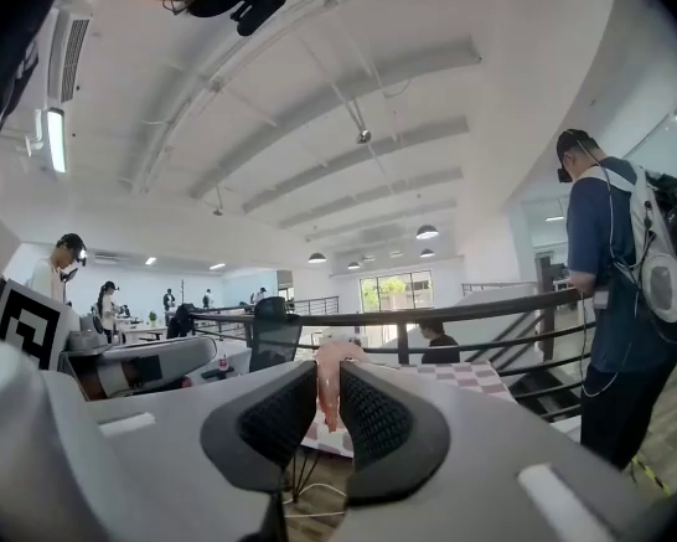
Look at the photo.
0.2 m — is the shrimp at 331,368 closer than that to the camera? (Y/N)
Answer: Y
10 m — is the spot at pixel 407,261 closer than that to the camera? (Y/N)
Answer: Y
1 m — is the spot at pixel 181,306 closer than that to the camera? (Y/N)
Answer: N
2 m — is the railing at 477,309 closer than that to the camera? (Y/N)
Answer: Y
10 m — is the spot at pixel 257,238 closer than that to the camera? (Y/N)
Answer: Y
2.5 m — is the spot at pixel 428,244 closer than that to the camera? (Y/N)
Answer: N
